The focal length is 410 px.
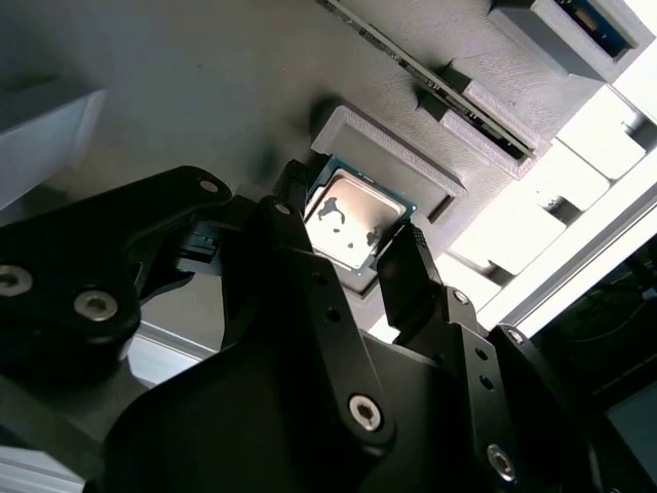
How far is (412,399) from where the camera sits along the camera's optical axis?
0.078 m

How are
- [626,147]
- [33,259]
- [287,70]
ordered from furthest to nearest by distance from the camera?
[626,147], [287,70], [33,259]

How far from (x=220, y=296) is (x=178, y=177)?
88mm

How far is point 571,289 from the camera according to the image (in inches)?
7.62

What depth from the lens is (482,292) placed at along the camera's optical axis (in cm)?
19.6

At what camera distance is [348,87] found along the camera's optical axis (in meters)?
0.139

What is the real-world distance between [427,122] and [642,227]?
0.113 metres

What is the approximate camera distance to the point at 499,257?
0.186 meters

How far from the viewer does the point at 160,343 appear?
0.209m

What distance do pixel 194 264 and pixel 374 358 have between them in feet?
0.187

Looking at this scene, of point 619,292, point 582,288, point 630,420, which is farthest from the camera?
point 619,292

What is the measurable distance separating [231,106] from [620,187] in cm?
16.1

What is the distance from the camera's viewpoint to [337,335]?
7.5 centimetres

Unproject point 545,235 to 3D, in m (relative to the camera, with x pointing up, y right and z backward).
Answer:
(0.004, 0.098, -0.180)

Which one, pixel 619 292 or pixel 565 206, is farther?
pixel 619 292

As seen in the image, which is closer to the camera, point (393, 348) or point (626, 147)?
point (393, 348)

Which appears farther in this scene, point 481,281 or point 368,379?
point 481,281

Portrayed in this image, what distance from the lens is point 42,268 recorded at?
0.212 feet

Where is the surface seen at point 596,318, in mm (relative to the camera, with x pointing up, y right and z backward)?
(-244, 881, -1314)

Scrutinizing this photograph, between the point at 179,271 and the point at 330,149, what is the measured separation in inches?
2.54

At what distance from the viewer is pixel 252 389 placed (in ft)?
0.219

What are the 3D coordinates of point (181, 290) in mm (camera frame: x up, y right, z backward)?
(-20, -65, -180)
